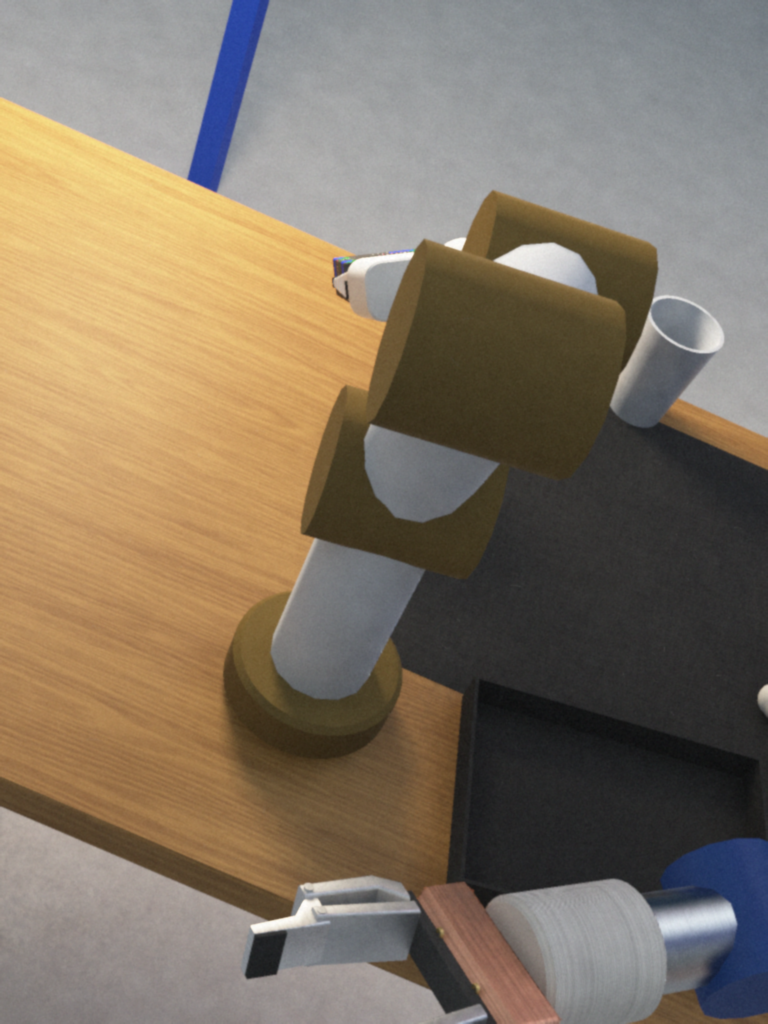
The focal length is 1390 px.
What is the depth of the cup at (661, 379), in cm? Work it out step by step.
Actual span ≈ 11.2 cm
Opposite edges: (641, 426), (695, 304)
Apparent span = √((695 - 641)² + (426 - 304)²) = 133 px
Distance from the camera = focal length · actual span / apparent span = 1390 · 11.2 / 133 = 117.1 cm
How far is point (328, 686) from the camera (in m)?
0.844
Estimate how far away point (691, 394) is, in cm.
250.2
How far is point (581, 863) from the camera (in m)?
0.872
